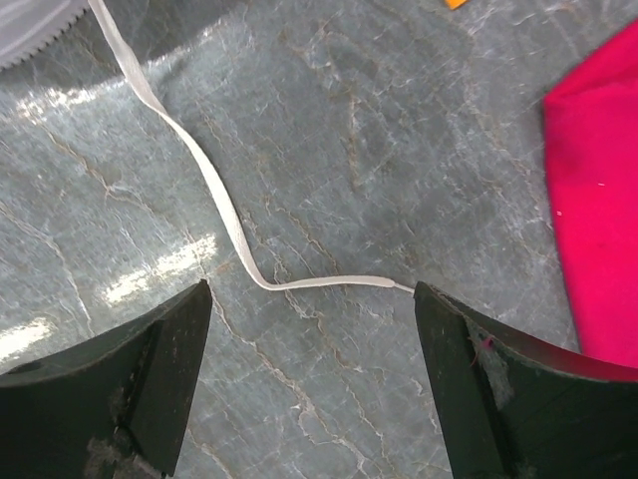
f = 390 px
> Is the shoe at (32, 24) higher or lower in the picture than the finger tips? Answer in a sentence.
The shoe at (32, 24) is higher in the picture.
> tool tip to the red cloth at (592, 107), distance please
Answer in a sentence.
Measured from the fingertips, the red cloth at (592, 107) is 0.175 m away.
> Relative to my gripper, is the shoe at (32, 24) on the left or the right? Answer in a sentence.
Aligning the TCP with the shoe at (32, 24) requires a shift to the left.
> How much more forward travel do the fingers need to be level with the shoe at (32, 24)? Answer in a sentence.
In the gripper's forward direction, the gap from the tips to the shoe at (32, 24) measures 0.097 m.
